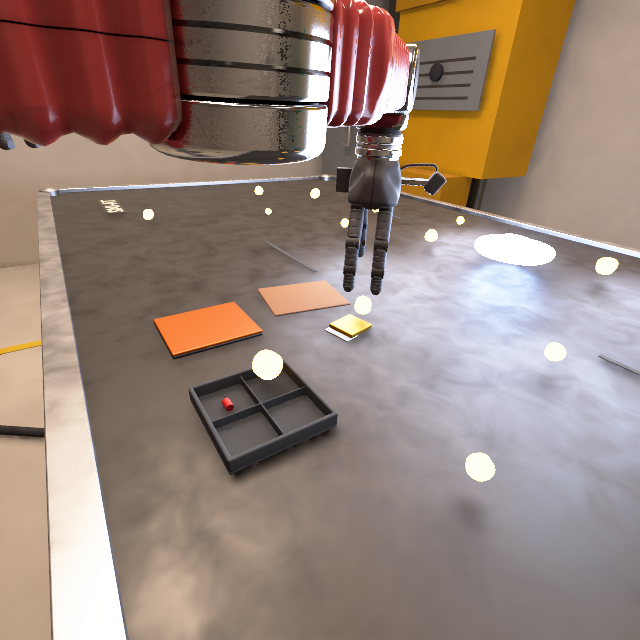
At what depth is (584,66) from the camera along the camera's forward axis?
2.728 meters

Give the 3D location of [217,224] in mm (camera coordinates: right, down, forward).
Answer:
(-321, -299, 1180)

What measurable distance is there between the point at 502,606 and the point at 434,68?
134.85 inches

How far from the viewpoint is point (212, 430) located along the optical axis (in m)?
0.393

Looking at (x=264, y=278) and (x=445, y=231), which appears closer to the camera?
(x=264, y=278)

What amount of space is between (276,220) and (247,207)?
8.56 inches

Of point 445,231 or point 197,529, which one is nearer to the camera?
point 197,529

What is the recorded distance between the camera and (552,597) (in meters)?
0.285

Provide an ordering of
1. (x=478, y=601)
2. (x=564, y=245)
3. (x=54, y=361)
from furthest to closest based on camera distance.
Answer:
(x=564, y=245) > (x=54, y=361) > (x=478, y=601)

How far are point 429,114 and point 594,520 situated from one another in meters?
3.390

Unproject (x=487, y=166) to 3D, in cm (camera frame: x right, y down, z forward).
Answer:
(125.9, -115.4, 282.9)

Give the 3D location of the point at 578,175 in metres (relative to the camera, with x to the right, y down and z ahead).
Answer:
(2.003, -1.120, 2.917)

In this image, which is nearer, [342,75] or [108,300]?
[342,75]

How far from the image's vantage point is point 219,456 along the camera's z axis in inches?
15.28

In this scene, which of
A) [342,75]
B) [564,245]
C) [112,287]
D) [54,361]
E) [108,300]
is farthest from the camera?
[564,245]

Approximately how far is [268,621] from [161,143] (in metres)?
0.308

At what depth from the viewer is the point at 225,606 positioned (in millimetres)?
271

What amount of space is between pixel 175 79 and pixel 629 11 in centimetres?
365.3

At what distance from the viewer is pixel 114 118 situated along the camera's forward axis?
0.150 metres

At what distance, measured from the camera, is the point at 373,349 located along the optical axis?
58.0 cm

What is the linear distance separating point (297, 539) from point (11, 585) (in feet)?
4.036

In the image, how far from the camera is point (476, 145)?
2.818 m

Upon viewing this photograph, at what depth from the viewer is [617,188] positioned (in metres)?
2.732
